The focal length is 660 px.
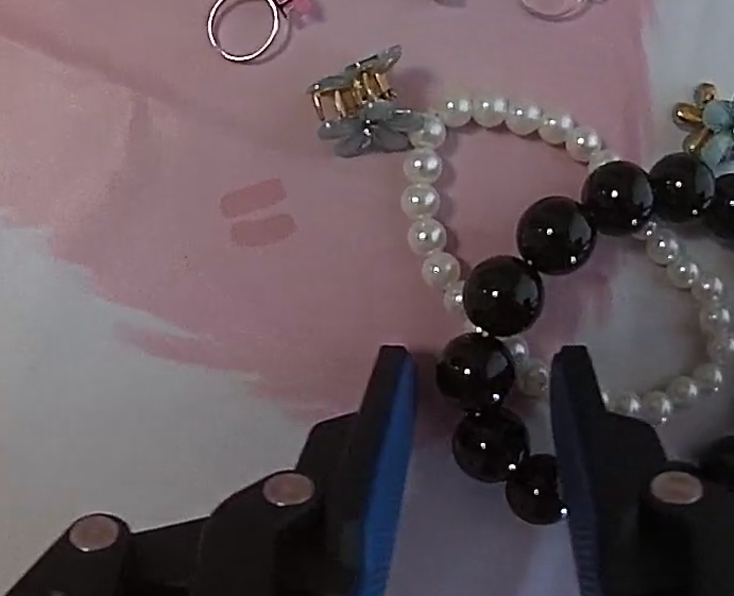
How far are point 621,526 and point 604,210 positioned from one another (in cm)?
6.7

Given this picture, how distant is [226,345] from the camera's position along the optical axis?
0.14 metres

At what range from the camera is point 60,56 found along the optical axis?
0.441 ft

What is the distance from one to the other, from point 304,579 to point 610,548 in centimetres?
3.7

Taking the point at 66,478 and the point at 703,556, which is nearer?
the point at 703,556

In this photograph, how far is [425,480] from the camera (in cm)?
13.7

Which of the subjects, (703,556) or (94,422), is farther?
(94,422)

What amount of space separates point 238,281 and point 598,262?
3.05 inches

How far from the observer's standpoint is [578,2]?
13.4 cm

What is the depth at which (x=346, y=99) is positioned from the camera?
13.1cm

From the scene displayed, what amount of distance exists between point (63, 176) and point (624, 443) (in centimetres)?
12.5

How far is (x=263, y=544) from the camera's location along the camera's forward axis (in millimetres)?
75

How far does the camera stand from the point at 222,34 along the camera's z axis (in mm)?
135

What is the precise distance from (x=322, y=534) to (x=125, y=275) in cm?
7.9

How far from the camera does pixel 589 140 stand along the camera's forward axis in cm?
13.2

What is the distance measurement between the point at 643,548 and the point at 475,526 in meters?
0.07

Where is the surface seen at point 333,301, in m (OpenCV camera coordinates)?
(-0.007, 0.001, 0.136)

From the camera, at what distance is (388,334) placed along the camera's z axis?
13.6 centimetres

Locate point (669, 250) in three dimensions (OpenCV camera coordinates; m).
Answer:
(0.067, -0.009, 0.134)

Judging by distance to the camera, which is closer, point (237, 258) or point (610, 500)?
point (610, 500)

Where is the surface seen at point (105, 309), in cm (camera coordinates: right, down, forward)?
(-5.7, 0.4, 13.6)
